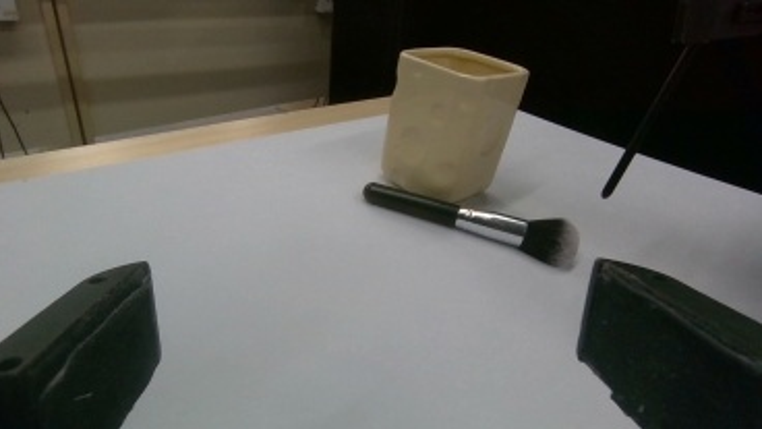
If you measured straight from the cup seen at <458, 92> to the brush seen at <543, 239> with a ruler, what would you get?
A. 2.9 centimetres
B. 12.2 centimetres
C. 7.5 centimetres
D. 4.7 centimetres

B.

